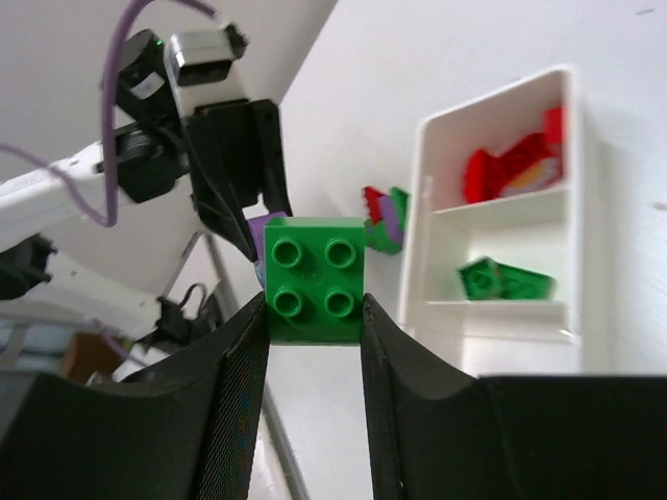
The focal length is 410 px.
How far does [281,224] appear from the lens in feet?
0.417

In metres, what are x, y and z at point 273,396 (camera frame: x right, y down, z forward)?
(-0.091, 0.212, 0.617)

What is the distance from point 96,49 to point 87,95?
8.5 cm

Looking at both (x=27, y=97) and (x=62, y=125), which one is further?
(x=62, y=125)

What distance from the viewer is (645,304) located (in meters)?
0.304

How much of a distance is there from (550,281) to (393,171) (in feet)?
0.865

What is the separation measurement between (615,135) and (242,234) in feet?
1.091

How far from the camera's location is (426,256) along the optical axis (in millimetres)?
382

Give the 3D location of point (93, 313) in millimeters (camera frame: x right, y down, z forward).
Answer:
(-361, 85, 607)

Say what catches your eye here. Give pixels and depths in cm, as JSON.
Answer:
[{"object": "green four-stud brick", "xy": [315, 277], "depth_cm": 12.7}]

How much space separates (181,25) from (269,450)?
760 mm

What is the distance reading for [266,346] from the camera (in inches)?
5.18

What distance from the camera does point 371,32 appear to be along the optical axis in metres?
0.679

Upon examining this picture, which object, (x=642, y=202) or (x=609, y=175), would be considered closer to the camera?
(x=642, y=202)

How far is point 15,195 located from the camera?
43.0 cm

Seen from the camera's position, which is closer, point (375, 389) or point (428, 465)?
point (428, 465)

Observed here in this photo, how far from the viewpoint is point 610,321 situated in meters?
0.318

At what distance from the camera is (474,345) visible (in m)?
0.395
